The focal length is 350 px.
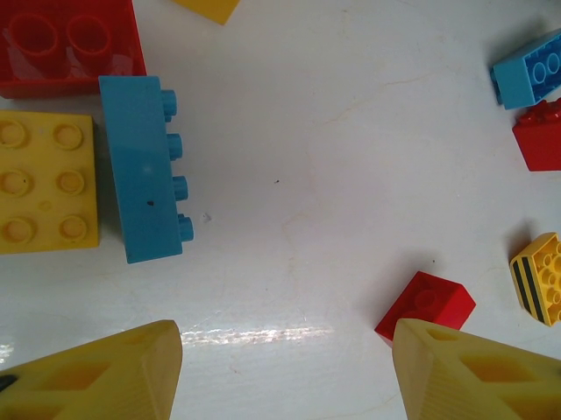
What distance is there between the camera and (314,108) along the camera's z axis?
0.178 m

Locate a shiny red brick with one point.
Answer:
(70, 44)

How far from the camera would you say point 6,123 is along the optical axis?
0.358 feet

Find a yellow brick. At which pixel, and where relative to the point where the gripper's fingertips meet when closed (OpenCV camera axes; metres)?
(44, 179), offset (-0.081, -0.045, 0.021)

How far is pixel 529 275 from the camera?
243mm

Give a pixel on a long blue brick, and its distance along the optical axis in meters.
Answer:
(145,171), 0.118 meters

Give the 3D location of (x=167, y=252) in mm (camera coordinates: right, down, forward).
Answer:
(-41, 15, 123)

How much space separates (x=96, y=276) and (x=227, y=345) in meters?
0.069

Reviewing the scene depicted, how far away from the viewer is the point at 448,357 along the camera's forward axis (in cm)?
6.8

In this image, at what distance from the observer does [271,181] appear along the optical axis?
0.171m

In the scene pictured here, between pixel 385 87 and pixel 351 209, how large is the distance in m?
0.073

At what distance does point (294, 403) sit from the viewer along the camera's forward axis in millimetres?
187

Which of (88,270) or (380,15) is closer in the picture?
(88,270)

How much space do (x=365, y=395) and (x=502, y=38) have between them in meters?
0.252

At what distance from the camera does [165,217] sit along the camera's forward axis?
0.400 feet

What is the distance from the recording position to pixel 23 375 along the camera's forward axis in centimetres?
6.4

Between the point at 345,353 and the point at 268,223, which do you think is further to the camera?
the point at 345,353

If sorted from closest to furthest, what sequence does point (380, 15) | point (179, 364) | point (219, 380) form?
1. point (179, 364)
2. point (219, 380)
3. point (380, 15)

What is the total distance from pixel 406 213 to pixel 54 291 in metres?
0.184

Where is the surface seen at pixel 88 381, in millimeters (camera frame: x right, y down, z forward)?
(-41, 37, 73)
